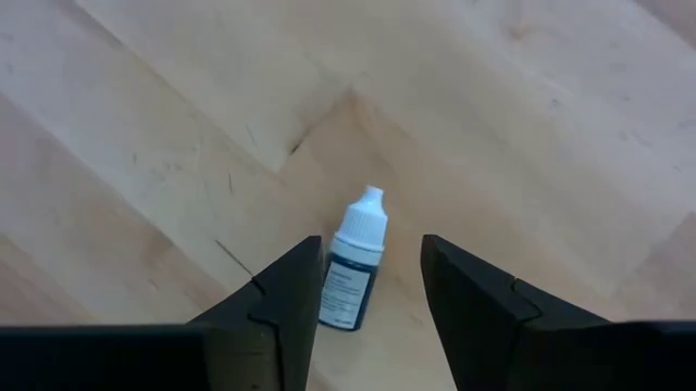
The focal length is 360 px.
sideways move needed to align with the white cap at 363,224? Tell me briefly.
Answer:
Maybe 0.5 centimeters to the left.
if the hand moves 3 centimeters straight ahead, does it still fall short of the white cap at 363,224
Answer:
nope
